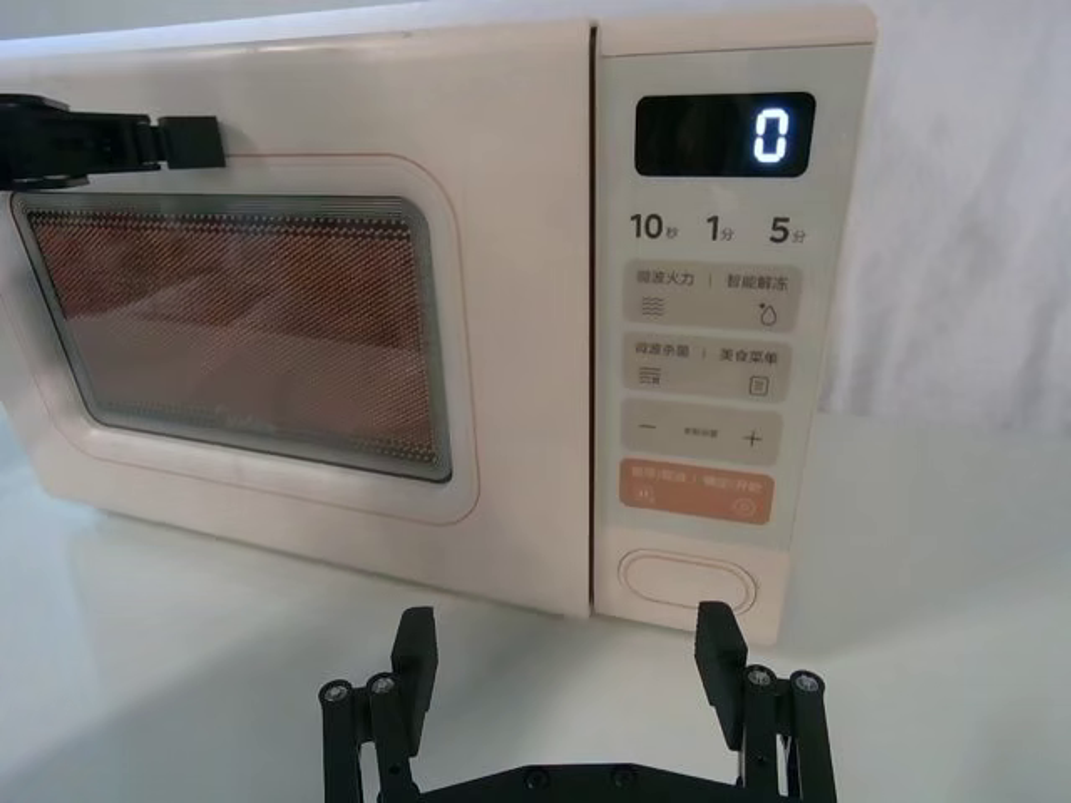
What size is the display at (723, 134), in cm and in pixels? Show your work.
Real size ≈ 5.2 cm
Opposite edges: (636, 134), (810, 134)
Apparent size = 810 − 636 = 174 px
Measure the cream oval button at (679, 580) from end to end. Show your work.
Real size ≈ 5.6 cm
Opposite edges: (620, 573), (755, 589)
Apparent size = √((755 − 620)² + (589 − 573)²) = 136 px
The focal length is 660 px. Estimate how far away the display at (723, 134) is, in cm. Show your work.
Distance from the camera = focal length × real size ÷ apparent size = 660 × 5.2 ÷ 174 = 19.7 cm
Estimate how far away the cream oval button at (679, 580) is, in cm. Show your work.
Distance from the camera = focal length × real size ÷ apparent size = 660 × 5.6 ÷ 136 = 27.2 cm
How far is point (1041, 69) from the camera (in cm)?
41.7
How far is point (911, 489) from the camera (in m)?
0.41
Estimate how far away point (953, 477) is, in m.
0.41
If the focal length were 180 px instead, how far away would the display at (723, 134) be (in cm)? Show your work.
Distance from the camera = focal length × real size ÷ apparent size = 180 × 5.2 ÷ 174 = 5.4 cm
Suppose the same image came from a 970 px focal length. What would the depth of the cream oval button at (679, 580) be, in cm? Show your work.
Distance from the camera = focal length × real size ÷ apparent size = 970 × 5.6 ÷ 136 = 39.9 cm
